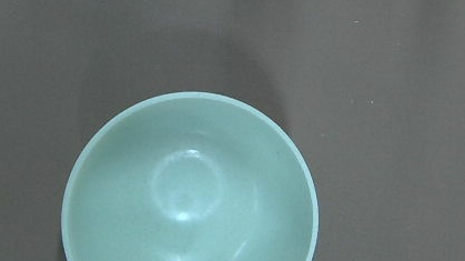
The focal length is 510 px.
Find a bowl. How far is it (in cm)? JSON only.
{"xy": [190, 213], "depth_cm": 32.0}
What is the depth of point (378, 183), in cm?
33.3
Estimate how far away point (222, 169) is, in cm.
32.0
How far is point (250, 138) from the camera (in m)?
0.294
